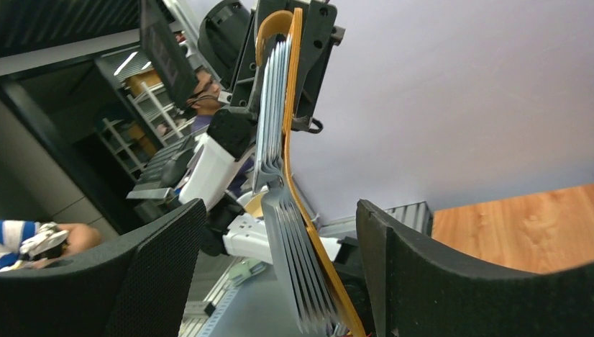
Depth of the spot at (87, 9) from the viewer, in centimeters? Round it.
327 centimeters
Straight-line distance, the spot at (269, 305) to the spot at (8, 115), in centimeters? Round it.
412 centimeters
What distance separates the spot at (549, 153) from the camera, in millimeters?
554 millimeters
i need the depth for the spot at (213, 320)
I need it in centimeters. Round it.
74 centimeters
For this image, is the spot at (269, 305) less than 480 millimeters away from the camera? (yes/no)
No
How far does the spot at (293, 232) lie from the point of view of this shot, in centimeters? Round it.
15 centimeters
